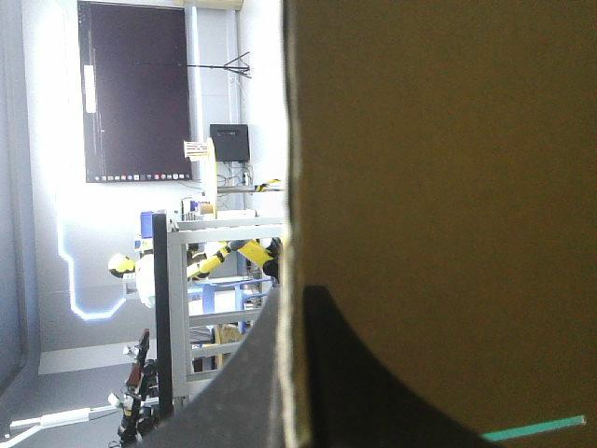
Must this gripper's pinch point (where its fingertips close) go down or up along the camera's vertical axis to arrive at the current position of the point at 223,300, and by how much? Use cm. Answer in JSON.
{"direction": "down", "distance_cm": 77.8}

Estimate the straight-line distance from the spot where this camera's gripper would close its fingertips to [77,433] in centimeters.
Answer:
434.0

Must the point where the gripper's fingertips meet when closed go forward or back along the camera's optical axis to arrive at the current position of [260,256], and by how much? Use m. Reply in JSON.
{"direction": "forward", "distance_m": 3.212}

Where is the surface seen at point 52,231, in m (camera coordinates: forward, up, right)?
(4.706, -0.304, -2.447)

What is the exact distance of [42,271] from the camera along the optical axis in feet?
15.52

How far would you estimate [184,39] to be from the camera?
4769 mm

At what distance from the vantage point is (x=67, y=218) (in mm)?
4728

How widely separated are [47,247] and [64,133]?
116.6cm

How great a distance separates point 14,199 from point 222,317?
318.6 centimetres

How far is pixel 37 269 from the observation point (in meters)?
4.72

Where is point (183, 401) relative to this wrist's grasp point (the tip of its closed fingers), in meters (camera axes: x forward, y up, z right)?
(1.547, -0.689, -0.401)

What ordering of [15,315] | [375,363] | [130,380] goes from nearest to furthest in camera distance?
[375,363]
[130,380]
[15,315]

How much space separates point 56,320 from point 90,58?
2.69 metres

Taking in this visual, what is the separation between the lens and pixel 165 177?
4.89m

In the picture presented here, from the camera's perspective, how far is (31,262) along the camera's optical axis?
4.67m

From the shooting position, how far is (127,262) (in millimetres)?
3007

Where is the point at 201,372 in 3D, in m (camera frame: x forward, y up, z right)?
(1.749, -0.649, -0.353)

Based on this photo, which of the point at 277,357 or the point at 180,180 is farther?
the point at 180,180

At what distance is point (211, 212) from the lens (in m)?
3.06

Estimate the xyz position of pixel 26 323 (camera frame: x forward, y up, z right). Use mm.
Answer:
(4621, -1215, -2657)

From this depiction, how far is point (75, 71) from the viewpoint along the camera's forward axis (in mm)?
4587

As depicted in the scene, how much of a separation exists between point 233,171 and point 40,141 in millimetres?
1926

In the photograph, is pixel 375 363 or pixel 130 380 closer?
pixel 375 363

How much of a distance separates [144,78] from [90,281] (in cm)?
217.4

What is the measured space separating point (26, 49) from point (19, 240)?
1839 mm

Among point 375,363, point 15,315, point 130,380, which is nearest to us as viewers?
point 375,363
